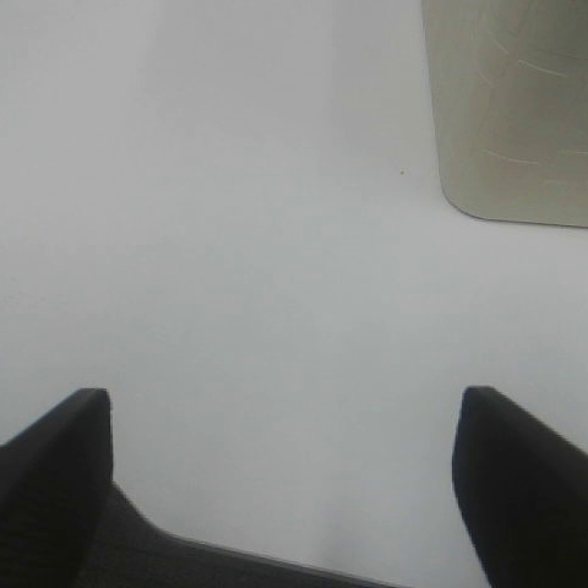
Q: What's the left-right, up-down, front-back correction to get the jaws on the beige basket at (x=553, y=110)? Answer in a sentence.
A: Getting the fingertips onto the beige basket at (x=553, y=110) requires moving 14.8 cm to the right, 3.6 cm up and 23.2 cm forward.
